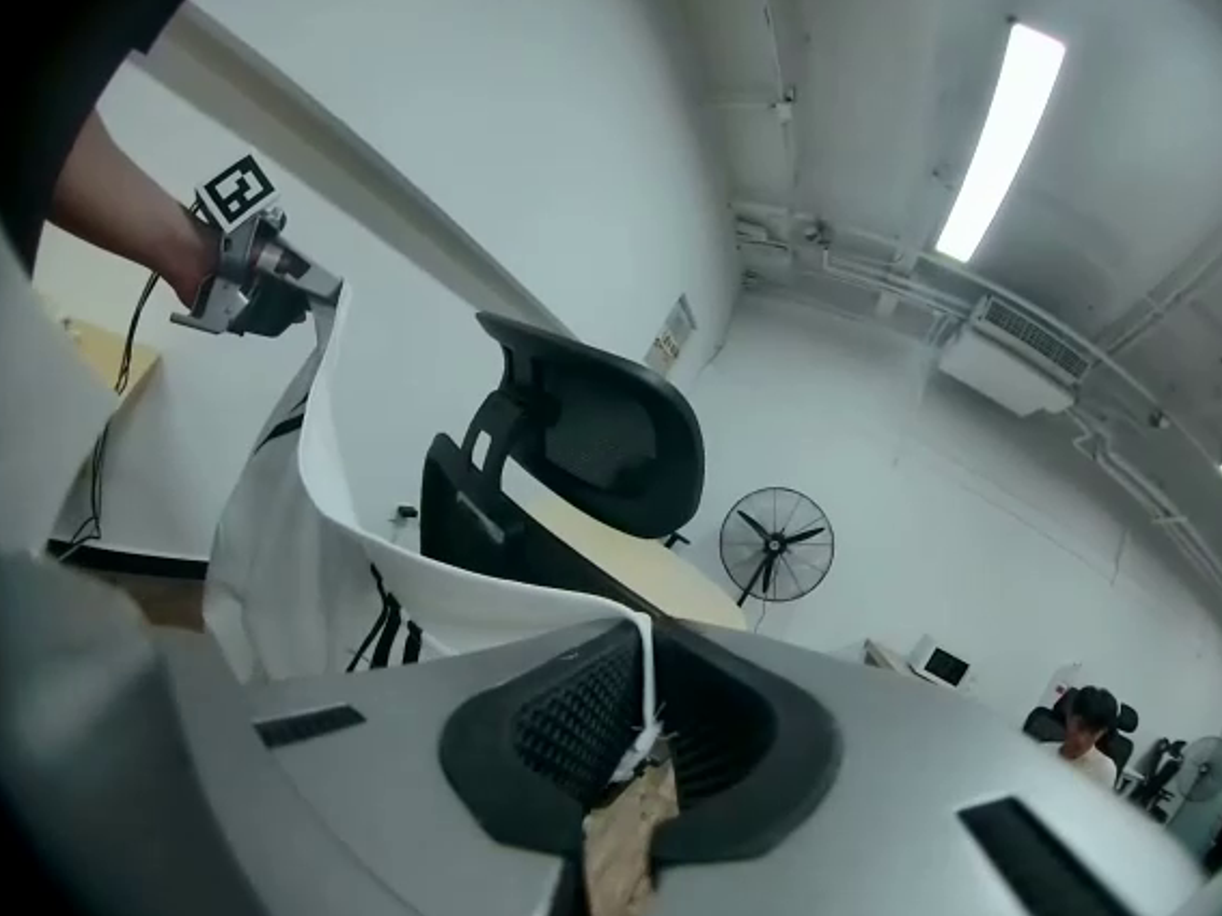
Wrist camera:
The fan at (776, 535) measures 0.79 m across.
Along the camera's viewing axis, the fan at (776, 535) is 2.16 m out.
